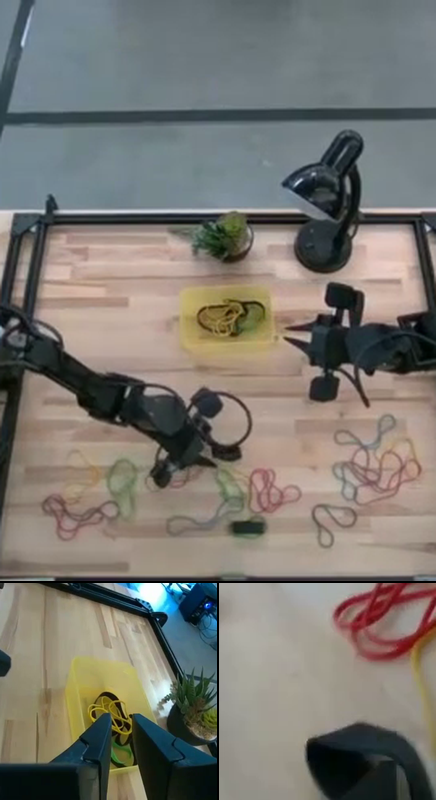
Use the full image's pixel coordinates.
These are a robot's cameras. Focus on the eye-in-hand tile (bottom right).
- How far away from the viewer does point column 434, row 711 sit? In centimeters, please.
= 13.4
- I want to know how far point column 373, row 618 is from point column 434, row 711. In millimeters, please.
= 57
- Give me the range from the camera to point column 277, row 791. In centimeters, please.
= 14.1
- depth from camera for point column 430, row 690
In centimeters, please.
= 14.0
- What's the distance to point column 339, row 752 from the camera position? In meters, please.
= 0.117
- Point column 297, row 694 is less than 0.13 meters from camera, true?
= Nope.
